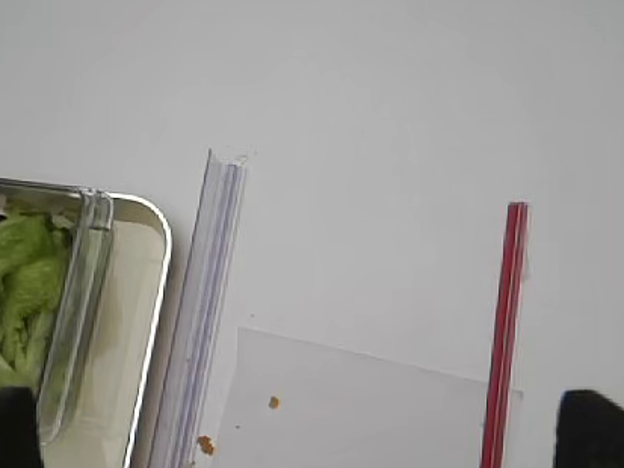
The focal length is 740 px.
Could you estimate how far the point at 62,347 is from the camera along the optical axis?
39.5 cm

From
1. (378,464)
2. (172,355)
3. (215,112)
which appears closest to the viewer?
(378,464)

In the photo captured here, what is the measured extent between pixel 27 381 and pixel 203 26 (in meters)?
0.235

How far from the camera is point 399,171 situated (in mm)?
426

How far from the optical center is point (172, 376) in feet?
1.359

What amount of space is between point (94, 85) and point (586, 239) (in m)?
0.307

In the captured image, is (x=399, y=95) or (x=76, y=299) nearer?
(x=76, y=299)

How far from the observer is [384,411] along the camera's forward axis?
0.396 metres

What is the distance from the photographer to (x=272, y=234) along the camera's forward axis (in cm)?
42.6

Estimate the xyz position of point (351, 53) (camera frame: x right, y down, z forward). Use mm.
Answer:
(24, -109, 446)

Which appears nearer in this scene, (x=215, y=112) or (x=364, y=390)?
(x=364, y=390)

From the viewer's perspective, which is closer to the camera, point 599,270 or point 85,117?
point 599,270

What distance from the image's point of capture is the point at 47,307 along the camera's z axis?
400 mm

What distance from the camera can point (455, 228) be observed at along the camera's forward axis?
41.4 cm

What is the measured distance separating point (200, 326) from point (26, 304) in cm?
9.5

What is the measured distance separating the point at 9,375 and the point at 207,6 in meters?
0.249

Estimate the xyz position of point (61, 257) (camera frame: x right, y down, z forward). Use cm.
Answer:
(-13.8, 1.3, 40.3)

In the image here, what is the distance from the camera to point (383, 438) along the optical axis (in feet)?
1.290

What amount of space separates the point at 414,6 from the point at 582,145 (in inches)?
5.07

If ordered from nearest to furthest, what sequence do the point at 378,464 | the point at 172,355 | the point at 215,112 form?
the point at 378,464, the point at 172,355, the point at 215,112

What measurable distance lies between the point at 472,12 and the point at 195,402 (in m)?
0.278

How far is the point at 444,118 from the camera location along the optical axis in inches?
16.91

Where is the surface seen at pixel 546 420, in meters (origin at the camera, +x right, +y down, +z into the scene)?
(0.121, 0.097, 0.385)
